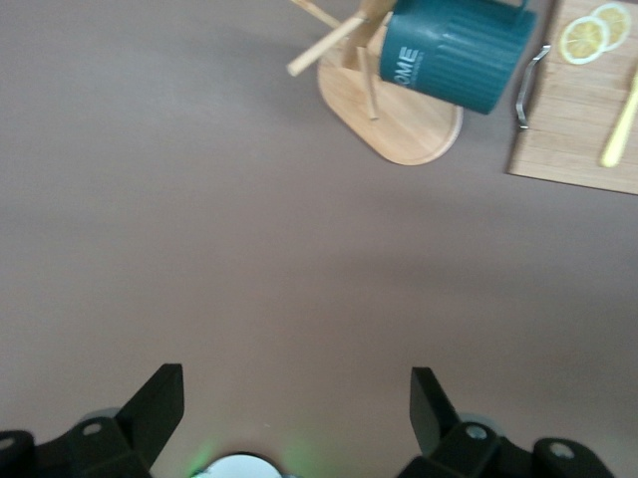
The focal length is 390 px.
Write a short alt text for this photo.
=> A gripper above a grey surface with a teal mug on a wooden stand and a cutting board with lemon slices.
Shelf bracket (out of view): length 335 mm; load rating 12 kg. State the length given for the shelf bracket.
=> 335 mm
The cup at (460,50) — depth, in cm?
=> Roughly 28 centimeters.
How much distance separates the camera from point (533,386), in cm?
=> Roughly 67 centimeters.
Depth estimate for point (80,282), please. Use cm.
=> Roughly 59 centimeters.
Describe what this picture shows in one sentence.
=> A robot gripper's two black fingers point over a plain grey surface, with a teal mug on a wooden stand and a wooden board holding lemon slices and a yellow-handled utensil at the top right.
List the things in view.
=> Teal mug, wooden mug stand, wooden board with metal handle, lemon slices, yellow utensil, black gripper fingers, white round object
